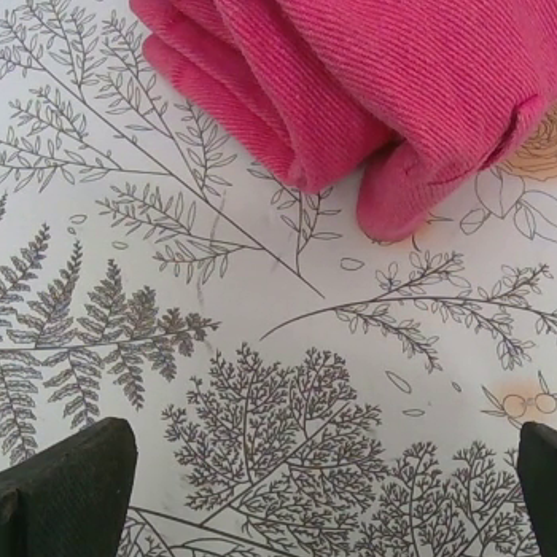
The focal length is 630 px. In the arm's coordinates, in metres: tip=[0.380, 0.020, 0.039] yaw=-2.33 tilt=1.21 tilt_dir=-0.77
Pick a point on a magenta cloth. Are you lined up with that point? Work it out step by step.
Magenta cloth: pixel (414, 74)
Spot straight below the gripper: (323, 453)
Offset right in the picture: about 0.020 m
Offset up in the picture: about 0.071 m
Picture right, in the arm's axes = (cos(yaw), sin(yaw)) = (cos(-2.33), sin(-2.33)) = (-0.688, -0.725)
Picture up, in the arm's axes = (-sin(yaw), cos(yaw)) = (0.725, -0.688)
Move = offset right * picture right + offset up * picture up = 0.020 * (-0.688, -0.725) + 0.071 * (0.725, -0.688) = (0.038, -0.063) m
Goal = tip + move = (0.380, 0.020) + (0.038, -0.063) = (0.418, -0.043) m
Distance to move = sqrt(0.038^2 + (-0.063)^2) = 0.074 m
Lined up (within 0.02 m)? 0.074 >= 0.02, so no
